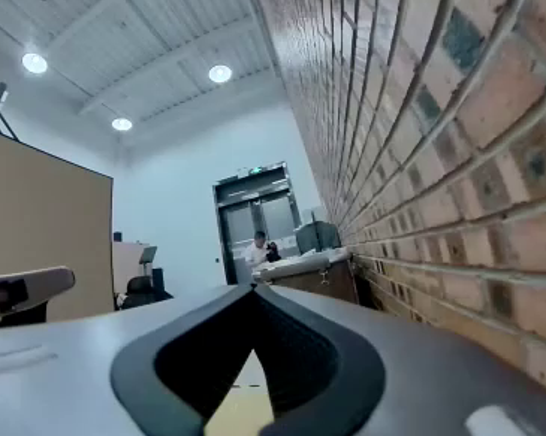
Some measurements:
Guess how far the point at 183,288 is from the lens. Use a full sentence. The distance from the camera to the point at 183,288 comes out to 481 centimetres.
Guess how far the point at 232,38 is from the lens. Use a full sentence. The distance from the camera to the point at 232,38 comes out to 380 centimetres.
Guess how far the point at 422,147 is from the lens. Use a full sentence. The distance from the camera to the point at 422,147 comes out to 28 centimetres.
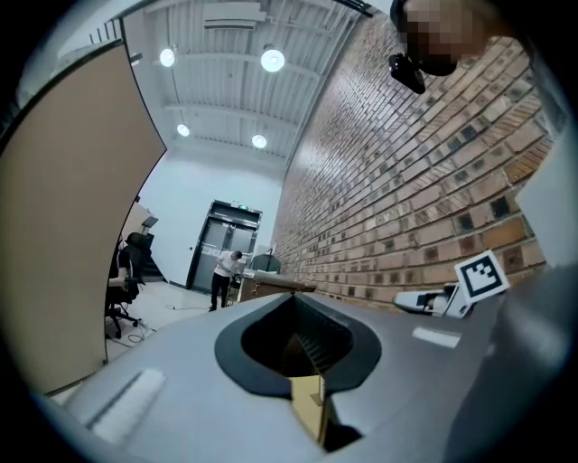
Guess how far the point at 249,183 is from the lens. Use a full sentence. The distance from the camera to the point at 249,183 comes out to 468 centimetres.
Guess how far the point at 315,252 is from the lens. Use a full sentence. The distance from the camera to the point at 315,252 comes out to 108 centimetres.
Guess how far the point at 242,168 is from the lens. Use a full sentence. The distance from the camera to the point at 242,168 comes out to 471 centimetres.
